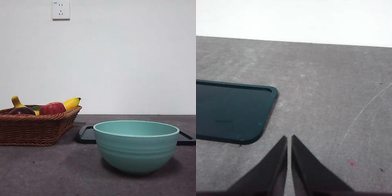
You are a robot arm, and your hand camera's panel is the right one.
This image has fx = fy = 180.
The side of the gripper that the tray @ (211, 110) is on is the left.
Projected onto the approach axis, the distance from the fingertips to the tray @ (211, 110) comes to twenty centimetres.
